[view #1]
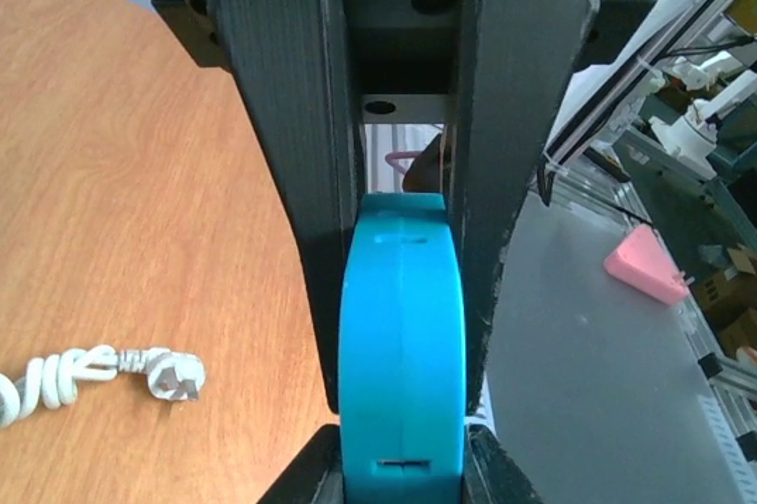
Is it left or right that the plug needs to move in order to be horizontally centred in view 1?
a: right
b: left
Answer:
a
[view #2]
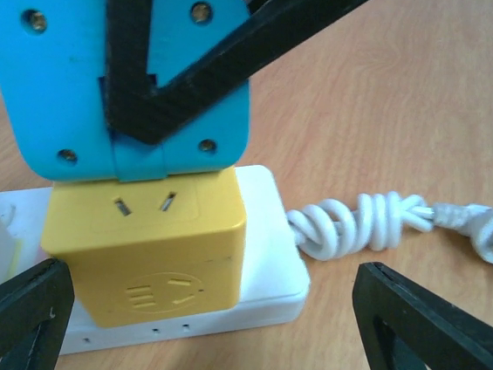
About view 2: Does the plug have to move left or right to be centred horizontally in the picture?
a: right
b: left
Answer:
a
